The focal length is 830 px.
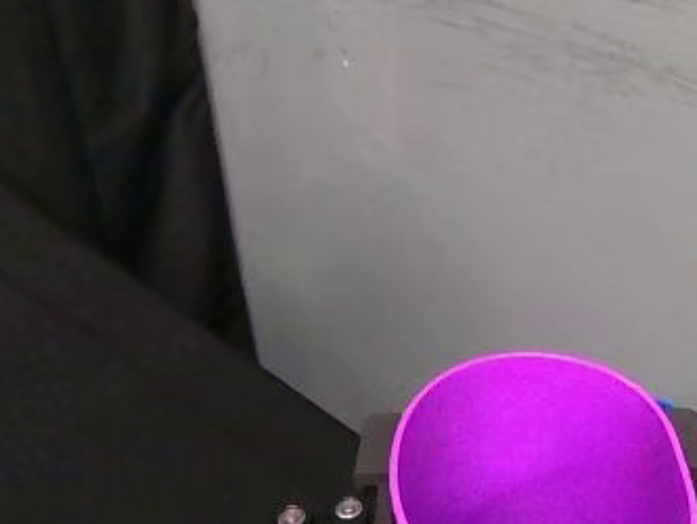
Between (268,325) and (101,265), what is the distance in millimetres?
512

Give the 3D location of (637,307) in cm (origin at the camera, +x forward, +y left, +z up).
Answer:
(62.7, -22.5, -3.6)

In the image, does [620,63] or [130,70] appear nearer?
[620,63]

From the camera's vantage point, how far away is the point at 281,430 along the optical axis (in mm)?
489

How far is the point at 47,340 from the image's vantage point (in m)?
0.572

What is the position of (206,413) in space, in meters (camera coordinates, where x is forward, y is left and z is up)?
(0.506, 0.080, -0.087)

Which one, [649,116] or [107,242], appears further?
[107,242]

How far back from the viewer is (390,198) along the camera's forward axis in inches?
32.02

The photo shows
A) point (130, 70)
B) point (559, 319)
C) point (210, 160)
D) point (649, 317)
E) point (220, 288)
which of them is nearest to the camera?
point (649, 317)

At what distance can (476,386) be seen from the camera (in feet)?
0.536

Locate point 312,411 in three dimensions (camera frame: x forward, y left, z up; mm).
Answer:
(500, 19, -86)

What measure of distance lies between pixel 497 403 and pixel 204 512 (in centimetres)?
31.5

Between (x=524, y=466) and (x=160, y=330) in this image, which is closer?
(x=524, y=466)

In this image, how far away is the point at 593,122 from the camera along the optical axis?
582 mm

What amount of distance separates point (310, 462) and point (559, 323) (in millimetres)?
315

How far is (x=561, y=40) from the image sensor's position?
573mm

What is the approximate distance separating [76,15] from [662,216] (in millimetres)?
588

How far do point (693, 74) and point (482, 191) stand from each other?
0.239 m

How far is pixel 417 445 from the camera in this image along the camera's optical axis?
162 millimetres

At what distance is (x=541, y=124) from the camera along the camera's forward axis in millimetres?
623

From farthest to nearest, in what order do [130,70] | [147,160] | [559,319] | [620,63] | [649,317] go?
[147,160] → [130,70] → [559,319] → [649,317] → [620,63]

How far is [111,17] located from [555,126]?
48.4cm

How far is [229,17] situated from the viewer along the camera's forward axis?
2.948 ft
